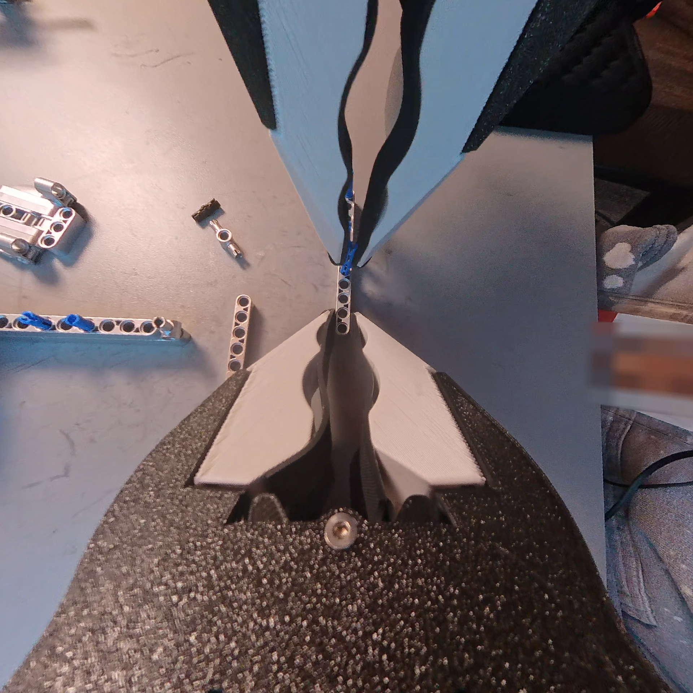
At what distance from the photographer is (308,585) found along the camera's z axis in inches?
1.78

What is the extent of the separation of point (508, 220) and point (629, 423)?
0.136 metres

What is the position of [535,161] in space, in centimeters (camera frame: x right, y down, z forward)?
(13.0, -12.7, 20.0)

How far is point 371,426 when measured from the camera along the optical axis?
77mm

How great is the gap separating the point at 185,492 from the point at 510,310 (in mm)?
177

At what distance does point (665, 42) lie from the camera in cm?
143.0

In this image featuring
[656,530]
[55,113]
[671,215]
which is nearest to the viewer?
[656,530]

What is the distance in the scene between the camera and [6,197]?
14.0cm

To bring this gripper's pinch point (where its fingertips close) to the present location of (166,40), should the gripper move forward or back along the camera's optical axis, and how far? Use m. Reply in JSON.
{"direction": "forward", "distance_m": 0.032}

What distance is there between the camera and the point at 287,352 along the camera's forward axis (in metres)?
0.105

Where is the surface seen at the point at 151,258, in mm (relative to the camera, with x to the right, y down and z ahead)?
(-101, -46, 150)

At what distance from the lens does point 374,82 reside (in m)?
0.198

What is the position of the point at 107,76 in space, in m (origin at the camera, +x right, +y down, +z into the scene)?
(-0.142, -0.160, 0.173)

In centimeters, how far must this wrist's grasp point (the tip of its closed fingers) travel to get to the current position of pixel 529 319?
10.9

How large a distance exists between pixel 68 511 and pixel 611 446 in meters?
0.266

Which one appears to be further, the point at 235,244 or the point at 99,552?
the point at 235,244

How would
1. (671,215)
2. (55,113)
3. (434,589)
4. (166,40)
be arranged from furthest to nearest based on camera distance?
1. (671,215)
2. (166,40)
3. (55,113)
4. (434,589)

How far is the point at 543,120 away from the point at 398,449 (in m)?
0.255

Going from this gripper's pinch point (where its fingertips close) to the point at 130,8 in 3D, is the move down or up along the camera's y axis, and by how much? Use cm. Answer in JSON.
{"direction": "up", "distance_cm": 20.3}

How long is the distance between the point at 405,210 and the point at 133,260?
137 millimetres

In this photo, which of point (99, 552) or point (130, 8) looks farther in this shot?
point (130, 8)

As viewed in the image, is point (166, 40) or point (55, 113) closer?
point (55, 113)

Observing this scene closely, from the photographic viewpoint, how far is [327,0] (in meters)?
0.064

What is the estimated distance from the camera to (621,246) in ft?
0.638

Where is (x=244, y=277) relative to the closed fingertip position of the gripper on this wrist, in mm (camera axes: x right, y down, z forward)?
(-54, -22, 2)

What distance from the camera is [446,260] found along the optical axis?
0.173 m

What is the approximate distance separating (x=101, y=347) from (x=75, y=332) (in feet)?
0.053
